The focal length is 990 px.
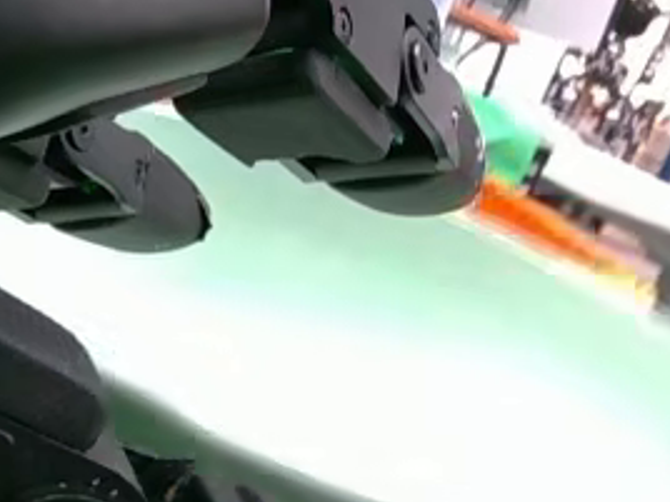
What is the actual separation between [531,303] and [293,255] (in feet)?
0.218

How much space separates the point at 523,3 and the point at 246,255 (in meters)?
1.376

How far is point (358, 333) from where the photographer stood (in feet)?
0.891

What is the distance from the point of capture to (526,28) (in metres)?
1.545

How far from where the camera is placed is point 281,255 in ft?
0.906

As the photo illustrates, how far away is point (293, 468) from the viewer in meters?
0.106

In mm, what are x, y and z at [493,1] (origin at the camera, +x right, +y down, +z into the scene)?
(255, -403, 1632)

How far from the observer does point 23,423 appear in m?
0.075

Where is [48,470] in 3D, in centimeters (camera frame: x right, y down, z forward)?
(-2.2, 1.7, 7.5)

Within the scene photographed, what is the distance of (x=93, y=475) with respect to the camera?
77 mm

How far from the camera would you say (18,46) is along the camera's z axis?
61 mm

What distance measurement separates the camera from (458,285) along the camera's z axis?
270 mm

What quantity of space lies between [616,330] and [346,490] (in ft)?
0.499

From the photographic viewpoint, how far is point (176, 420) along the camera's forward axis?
10.6 cm

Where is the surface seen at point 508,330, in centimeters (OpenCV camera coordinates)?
(4.6, 2.1, 26.1)
